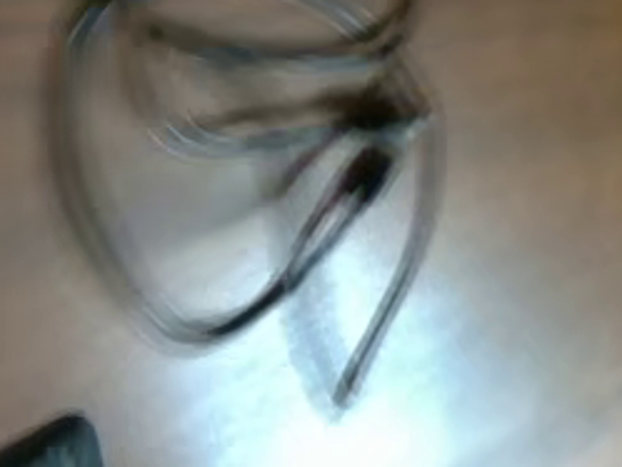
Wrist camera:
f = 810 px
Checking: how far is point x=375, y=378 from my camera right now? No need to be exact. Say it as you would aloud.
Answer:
thirty centimetres
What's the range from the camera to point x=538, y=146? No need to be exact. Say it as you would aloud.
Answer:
thirty-one centimetres
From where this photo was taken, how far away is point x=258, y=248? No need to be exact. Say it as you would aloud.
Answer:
twenty-six centimetres
